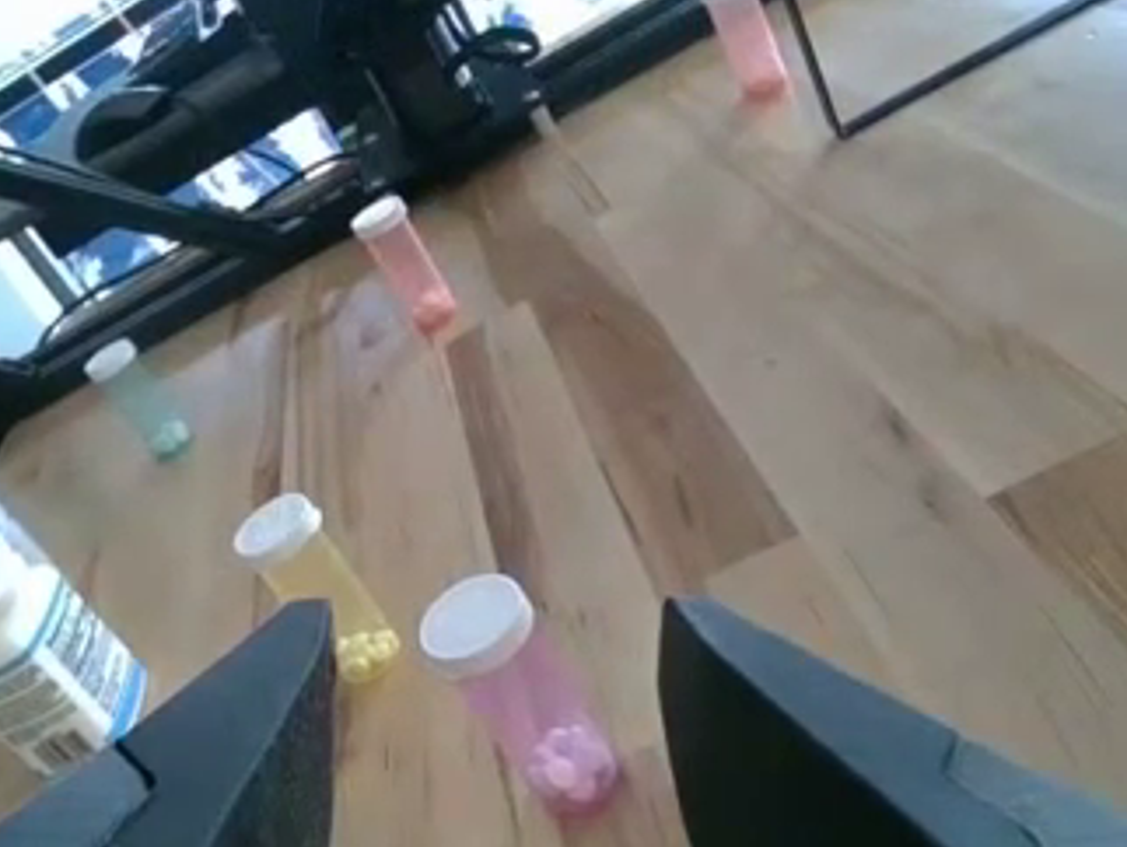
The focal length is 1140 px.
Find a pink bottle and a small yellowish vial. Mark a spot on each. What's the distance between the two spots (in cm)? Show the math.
Pink bottle: at (491, 652), depth ≈ 25.1 cm
Small yellowish vial: at (288, 551), depth ≈ 33.5 cm
Gap in the image plane ≈ 5.6 cm
Depth gap = 33.5 − 25.1 = 8.4 cm
Total distance = √(gap in the image plane² + depth gap²) = √(5.6² + 8.4²) = 10.1 cm
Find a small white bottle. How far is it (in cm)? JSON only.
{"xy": [47, 673], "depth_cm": 37.3}
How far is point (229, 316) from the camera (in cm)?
72.8
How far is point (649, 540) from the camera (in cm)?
34.9
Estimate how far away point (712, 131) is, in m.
0.569
